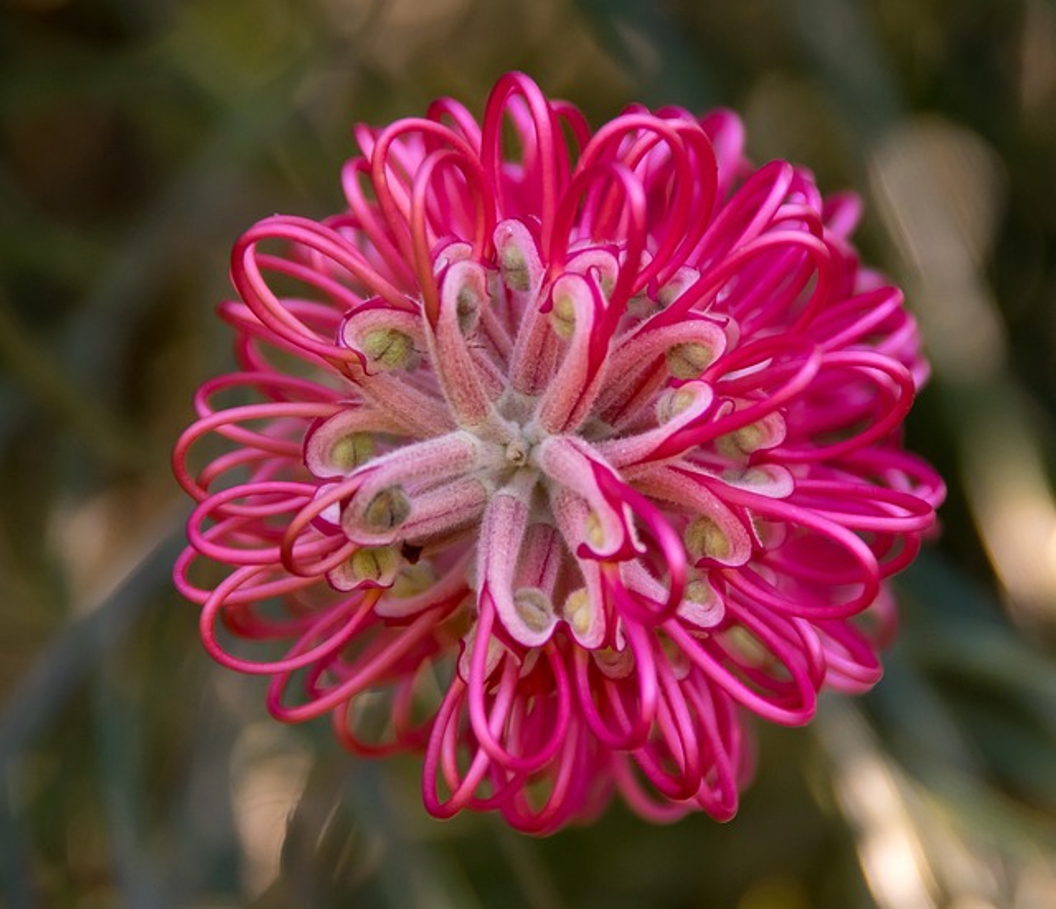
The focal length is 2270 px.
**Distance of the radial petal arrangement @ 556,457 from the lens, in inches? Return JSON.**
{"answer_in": 7.2}

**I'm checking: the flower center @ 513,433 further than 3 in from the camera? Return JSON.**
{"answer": true}

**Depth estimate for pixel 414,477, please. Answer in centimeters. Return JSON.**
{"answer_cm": 18.4}

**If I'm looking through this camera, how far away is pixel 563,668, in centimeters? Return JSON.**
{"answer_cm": 18.6}

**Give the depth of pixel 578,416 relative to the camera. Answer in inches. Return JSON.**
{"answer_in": 7.3}

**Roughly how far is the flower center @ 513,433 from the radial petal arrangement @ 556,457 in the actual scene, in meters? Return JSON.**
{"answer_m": 0.006}

